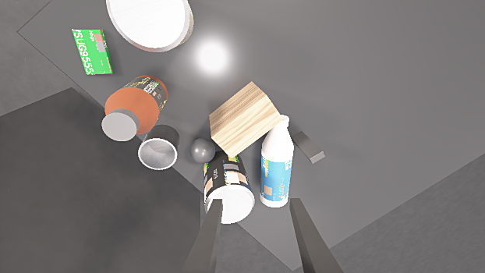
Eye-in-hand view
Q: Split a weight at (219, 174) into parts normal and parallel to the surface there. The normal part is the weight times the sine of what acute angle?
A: 0 degrees
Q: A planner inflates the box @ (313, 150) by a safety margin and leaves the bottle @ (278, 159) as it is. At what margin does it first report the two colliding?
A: 0.7 centimetres
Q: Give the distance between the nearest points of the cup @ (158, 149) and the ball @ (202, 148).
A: 1.8 centimetres
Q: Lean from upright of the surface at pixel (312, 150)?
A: 0 degrees
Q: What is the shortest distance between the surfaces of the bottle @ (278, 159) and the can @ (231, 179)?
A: 3.1 centimetres
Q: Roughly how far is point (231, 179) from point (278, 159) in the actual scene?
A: 9.3 centimetres
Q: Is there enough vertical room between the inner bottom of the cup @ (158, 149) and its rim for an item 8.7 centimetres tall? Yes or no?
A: No
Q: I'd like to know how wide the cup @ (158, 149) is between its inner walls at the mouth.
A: 4.8 centimetres
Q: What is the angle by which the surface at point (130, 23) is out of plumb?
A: 90 degrees
